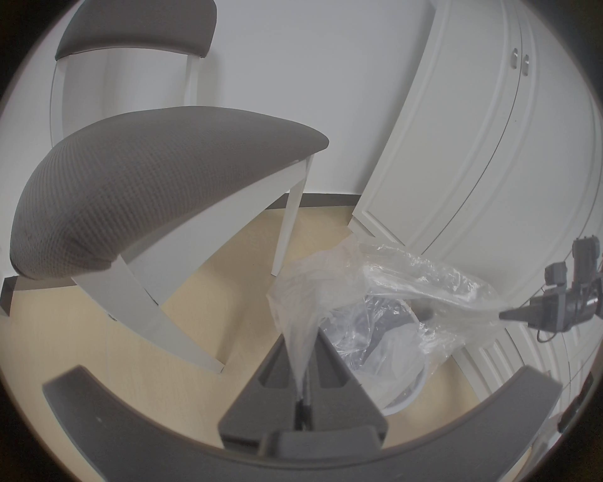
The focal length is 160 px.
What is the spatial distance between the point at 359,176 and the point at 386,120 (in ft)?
1.250

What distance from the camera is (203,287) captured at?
0.437 metres

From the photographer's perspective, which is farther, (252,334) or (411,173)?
(411,173)

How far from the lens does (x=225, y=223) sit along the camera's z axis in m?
0.132

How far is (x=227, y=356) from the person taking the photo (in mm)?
326

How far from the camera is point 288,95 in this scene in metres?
0.483

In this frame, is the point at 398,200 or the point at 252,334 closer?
the point at 252,334

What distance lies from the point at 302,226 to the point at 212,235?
68.6 centimetres

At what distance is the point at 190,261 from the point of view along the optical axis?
10.3 centimetres

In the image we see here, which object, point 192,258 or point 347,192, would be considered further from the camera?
point 347,192

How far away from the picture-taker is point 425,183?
0.505 m

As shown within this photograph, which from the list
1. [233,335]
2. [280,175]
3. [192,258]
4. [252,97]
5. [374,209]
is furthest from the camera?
[374,209]

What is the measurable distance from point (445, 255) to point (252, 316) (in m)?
0.684

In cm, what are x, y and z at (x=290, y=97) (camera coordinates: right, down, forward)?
(-4.2, -54.7, 49.1)

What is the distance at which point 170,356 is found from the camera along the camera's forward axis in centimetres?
27.2

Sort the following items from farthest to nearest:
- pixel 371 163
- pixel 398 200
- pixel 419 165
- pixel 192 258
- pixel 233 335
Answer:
pixel 371 163, pixel 398 200, pixel 419 165, pixel 233 335, pixel 192 258

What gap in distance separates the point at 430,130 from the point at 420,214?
1.086 feet

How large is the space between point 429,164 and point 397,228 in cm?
29.1

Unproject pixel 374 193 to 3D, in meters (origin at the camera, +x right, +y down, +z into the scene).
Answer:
(0.344, -0.225, 0.717)

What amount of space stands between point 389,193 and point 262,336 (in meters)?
0.721

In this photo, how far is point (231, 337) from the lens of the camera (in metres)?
0.362

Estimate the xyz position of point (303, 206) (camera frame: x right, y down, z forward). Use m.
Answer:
(0.013, -0.204, 0.937)

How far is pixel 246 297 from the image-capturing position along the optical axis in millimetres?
459
